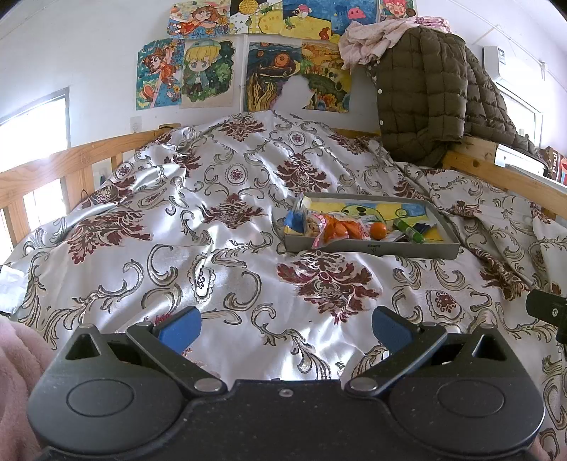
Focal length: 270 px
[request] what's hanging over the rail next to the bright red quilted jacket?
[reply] jacket is dark olive-brown, not red; a pink cloth
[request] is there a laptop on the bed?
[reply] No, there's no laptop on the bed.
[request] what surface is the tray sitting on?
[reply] a bed with a shiny patterned cover
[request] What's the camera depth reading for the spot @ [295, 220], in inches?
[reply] 23.1
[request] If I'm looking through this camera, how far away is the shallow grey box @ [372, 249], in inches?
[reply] 18.7
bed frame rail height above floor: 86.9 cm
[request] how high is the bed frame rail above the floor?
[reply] 86.9 cm
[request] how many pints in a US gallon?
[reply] 8 pints
